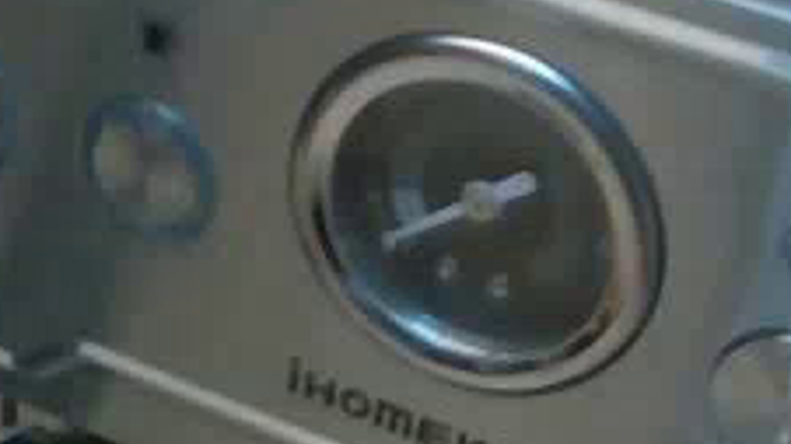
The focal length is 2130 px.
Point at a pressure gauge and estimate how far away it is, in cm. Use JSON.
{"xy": [474, 201], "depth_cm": 25.7}
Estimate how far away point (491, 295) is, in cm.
26.2
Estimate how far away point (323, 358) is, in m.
0.279
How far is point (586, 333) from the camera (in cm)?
25.6
